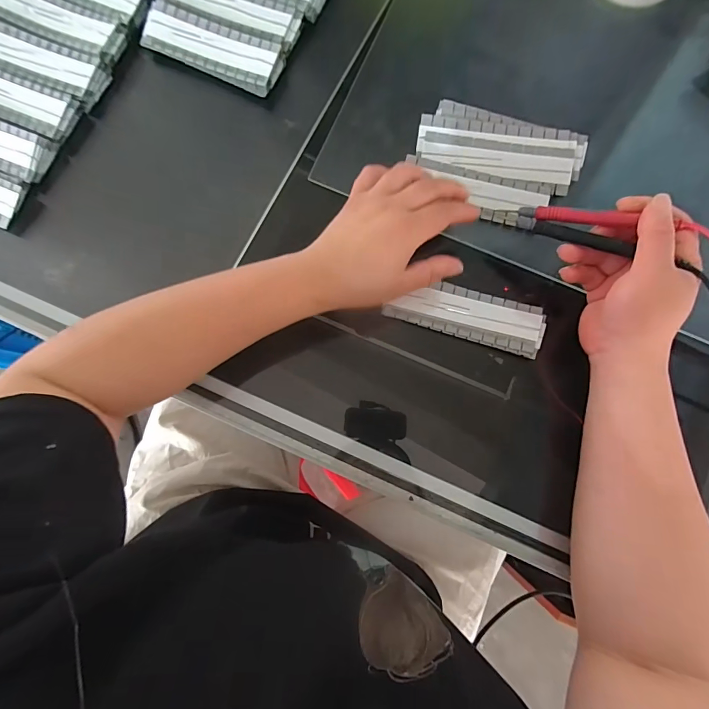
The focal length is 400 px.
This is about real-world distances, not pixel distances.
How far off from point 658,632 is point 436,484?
156 millimetres

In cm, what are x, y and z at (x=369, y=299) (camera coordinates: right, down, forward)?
(1.1, -4.0, 29.9)

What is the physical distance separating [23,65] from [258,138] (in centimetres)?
22.6

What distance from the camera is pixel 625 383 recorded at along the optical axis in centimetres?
27.4

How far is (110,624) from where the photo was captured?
5.80 inches

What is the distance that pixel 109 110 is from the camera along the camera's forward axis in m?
0.391

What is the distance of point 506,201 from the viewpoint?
1.138 ft

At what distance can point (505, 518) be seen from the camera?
0.313 metres

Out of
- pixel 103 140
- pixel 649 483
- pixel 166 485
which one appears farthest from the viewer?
pixel 166 485

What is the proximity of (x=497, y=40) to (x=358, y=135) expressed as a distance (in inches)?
6.06

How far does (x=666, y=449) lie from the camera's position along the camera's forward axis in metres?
0.267

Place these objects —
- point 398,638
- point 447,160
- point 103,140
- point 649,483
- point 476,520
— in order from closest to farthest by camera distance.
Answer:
point 398,638
point 649,483
point 476,520
point 447,160
point 103,140

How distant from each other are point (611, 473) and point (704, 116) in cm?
32.5

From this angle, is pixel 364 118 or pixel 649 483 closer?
pixel 649 483

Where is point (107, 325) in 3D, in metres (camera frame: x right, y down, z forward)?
(-0.159, -0.018, 0.257)

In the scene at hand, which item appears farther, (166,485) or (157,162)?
(166,485)

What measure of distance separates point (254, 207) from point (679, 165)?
0.368 metres

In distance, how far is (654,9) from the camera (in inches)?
15.24

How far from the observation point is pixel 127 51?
387 millimetres

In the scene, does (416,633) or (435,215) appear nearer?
(416,633)

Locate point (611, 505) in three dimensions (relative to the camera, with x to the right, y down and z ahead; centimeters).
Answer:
(17.3, 10.2, 27.0)

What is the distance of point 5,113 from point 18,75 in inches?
1.49

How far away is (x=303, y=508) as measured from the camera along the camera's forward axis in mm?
426
